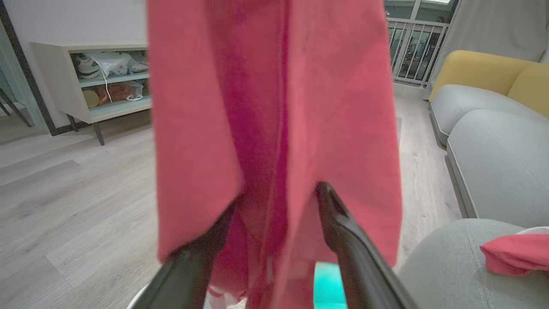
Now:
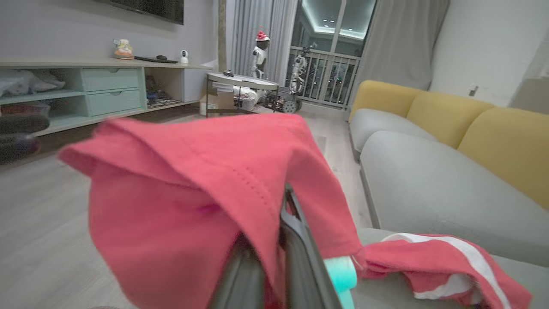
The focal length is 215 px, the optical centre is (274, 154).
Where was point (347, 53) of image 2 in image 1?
[430, 20]
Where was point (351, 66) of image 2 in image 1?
[436, 35]
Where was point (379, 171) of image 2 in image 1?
[478, 157]
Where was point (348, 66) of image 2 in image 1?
[431, 35]
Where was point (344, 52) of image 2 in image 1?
[426, 19]
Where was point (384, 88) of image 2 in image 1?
[480, 59]
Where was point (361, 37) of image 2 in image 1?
[448, 2]
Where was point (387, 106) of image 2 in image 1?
[482, 82]
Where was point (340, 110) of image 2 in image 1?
[417, 87]
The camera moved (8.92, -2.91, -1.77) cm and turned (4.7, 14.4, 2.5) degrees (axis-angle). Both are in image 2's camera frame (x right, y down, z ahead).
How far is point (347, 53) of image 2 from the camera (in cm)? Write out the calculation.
Same point in image 1: (430, 20)
Lens distortion: small
Without the rotation = (430, 20) rotated by (-4.7, -14.4, -2.5) degrees = (350, 54)
Disparity in x = 350 - 347 = 3 px, too small to triangulate
Depth ≈ 356.0 cm
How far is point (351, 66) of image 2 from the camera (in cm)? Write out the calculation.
Same point in image 1: (436, 35)
Lens distortion: small
Without the rotation = (436, 35) rotated by (-4.7, -14.4, -2.5) degrees = (355, 66)
Disparity in x = 355 - 351 = 4 px, too small to triangulate
Depth ≈ 359.8 cm
